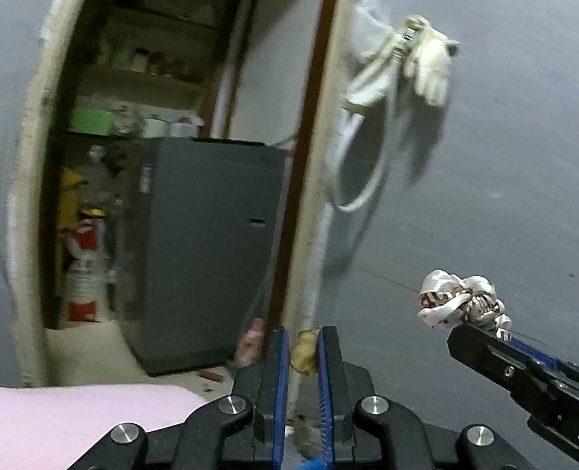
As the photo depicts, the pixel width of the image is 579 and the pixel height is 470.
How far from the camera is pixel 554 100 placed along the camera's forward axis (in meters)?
0.514

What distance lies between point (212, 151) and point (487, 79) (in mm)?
846

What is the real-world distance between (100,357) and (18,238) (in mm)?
842

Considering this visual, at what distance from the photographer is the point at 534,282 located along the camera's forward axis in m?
0.555

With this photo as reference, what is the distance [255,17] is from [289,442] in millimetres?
2074

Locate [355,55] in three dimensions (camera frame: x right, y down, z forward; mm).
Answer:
(173, -480, 822)

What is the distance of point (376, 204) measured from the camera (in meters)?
0.921

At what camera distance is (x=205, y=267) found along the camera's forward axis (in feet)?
3.863

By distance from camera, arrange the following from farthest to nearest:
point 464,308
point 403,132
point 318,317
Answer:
point 318,317, point 403,132, point 464,308

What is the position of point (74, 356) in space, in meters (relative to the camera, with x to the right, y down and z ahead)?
(-0.871, 0.479, 1.137)

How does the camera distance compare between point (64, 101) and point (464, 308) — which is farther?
point (64, 101)

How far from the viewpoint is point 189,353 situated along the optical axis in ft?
3.978

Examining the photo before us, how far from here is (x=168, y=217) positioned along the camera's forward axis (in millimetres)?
1057

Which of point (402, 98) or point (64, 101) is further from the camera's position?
point (64, 101)

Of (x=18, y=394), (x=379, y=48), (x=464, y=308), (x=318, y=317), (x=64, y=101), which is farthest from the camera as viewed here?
(x=64, y=101)

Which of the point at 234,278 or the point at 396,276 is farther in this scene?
the point at 234,278

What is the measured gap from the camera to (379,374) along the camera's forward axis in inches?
33.97

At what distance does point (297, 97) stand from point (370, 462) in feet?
4.578

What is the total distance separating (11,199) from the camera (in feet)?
1.664

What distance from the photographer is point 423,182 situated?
797 millimetres

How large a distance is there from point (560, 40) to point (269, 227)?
112.8cm

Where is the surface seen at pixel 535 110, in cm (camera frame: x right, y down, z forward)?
(50.8, -26.6, 55.3)

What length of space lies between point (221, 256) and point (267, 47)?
1.095 metres
